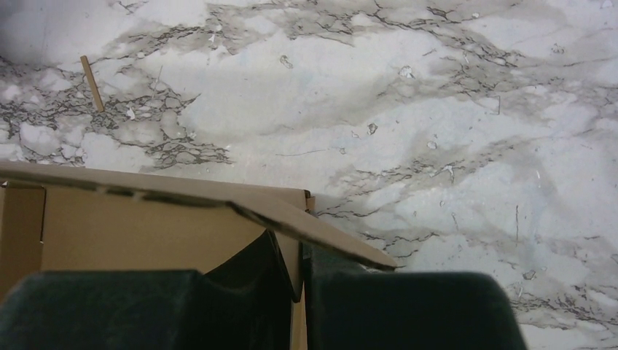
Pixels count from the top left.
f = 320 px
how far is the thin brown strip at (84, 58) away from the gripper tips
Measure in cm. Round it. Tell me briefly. It measures 23 centimetres.
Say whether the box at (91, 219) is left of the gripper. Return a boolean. true
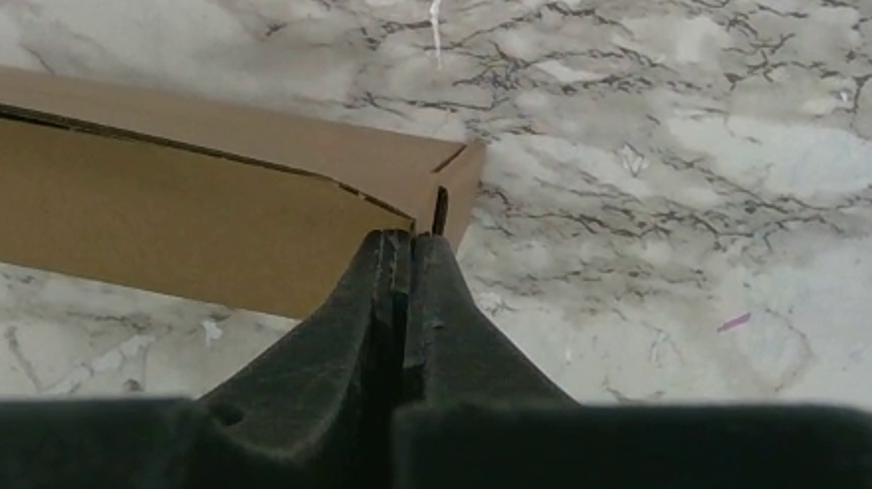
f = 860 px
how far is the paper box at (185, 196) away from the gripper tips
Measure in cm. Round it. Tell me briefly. It measures 5 centimetres.
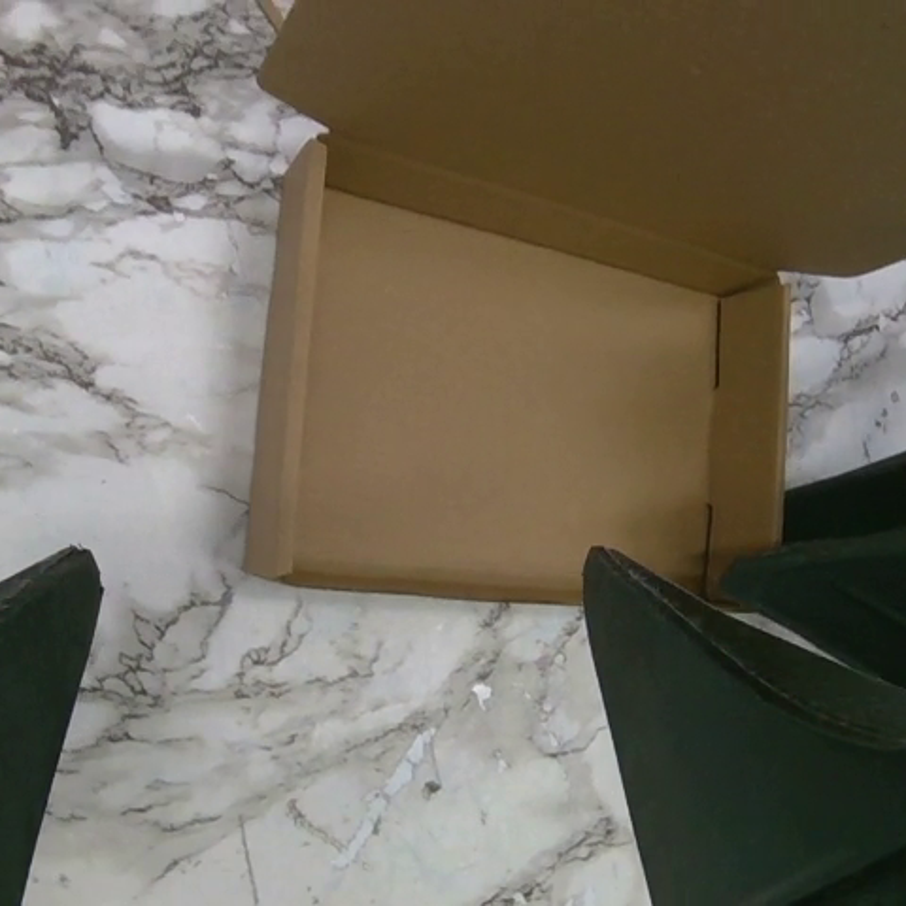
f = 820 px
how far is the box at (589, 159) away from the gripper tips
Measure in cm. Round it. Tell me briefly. It measures 16 centimetres.
